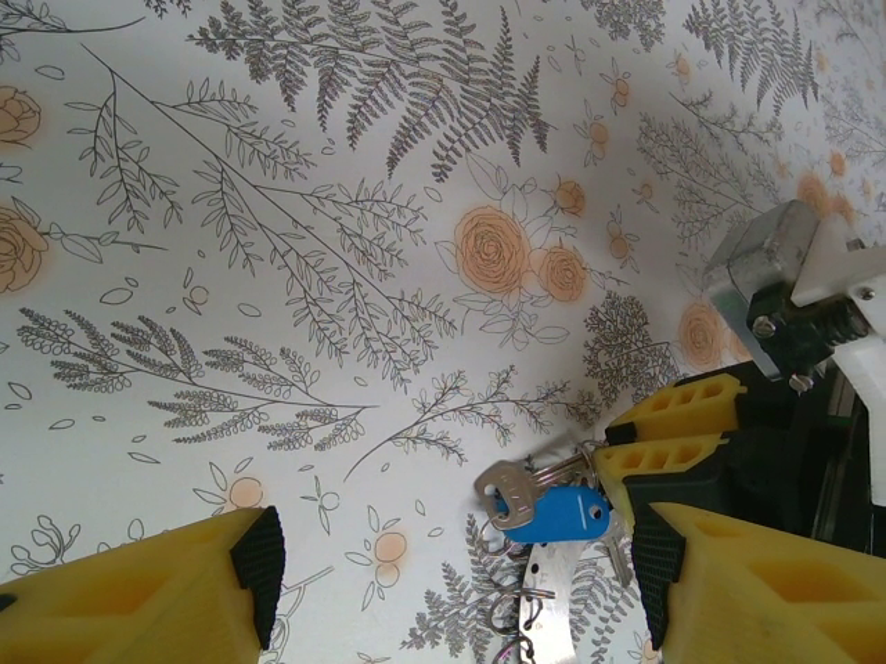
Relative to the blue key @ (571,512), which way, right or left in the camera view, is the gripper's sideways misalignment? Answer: left
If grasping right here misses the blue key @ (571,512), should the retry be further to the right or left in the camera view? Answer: right
